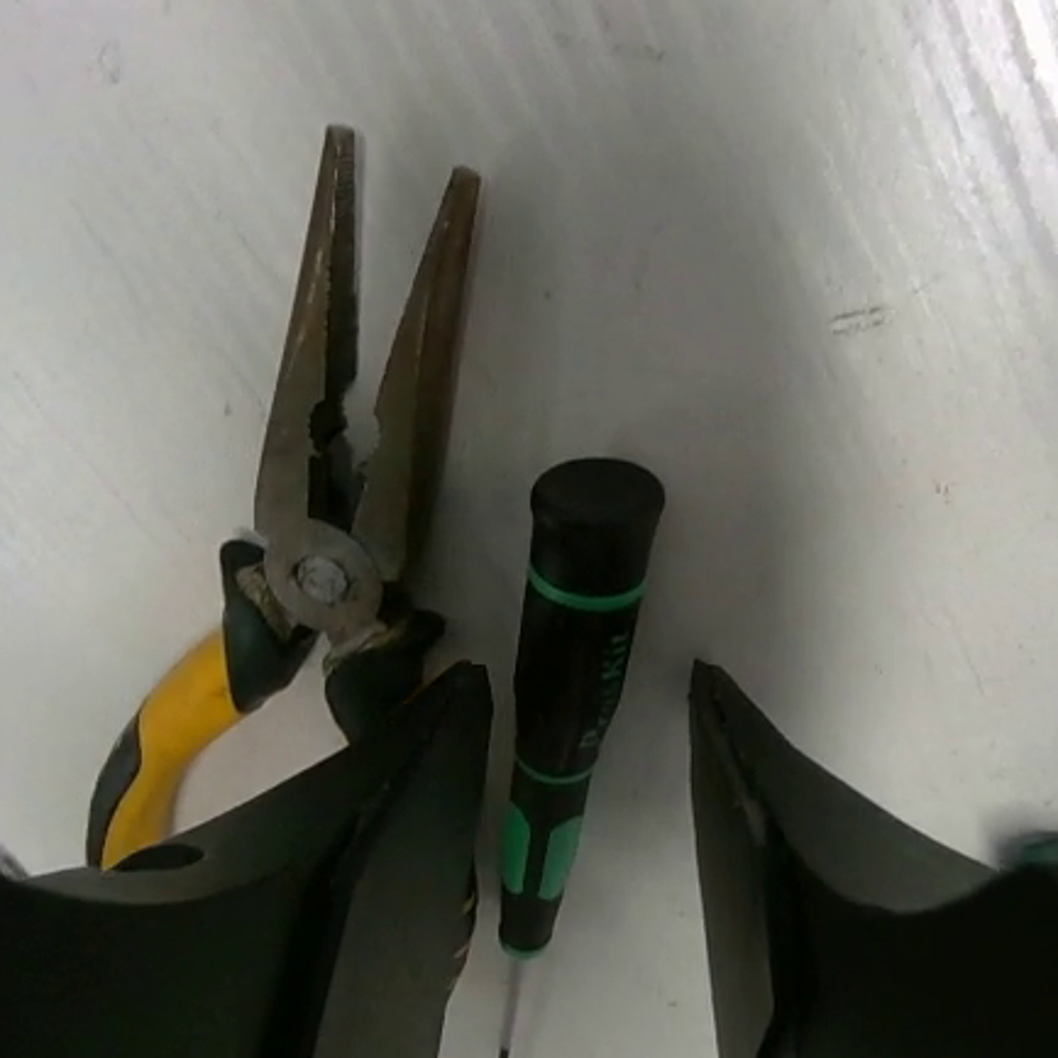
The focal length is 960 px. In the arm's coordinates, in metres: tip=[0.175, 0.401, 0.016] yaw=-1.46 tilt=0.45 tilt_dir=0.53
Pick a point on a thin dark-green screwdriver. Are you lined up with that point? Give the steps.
Thin dark-green screwdriver: pixel (565, 690)
Spot straight below the gripper: (588, 687)
Error right in the picture ≈ 0.000 m
Error up in the picture ≈ 0.008 m
Picture right, in the arm's axes = (cos(yaw), sin(yaw)) = (cos(-1.46), sin(-1.46)) = (0.111, -0.994)
Picture up, in the arm's axes = (-sin(yaw), cos(yaw)) = (0.994, 0.111)
Move = error right × picture right + error up × picture up = 0.000 × (0.111, -0.994) + 0.008 × (0.994, 0.111) = (0.008, 0.001) m
Target = tip + move = (0.175, 0.401) + (0.008, 0.001) = (0.183, 0.402) m
Distance to move = √(0.008² + 0.001²) = 0.008 m
Lined up (within 0.02 m)? 0.008 < 0.02, so yes
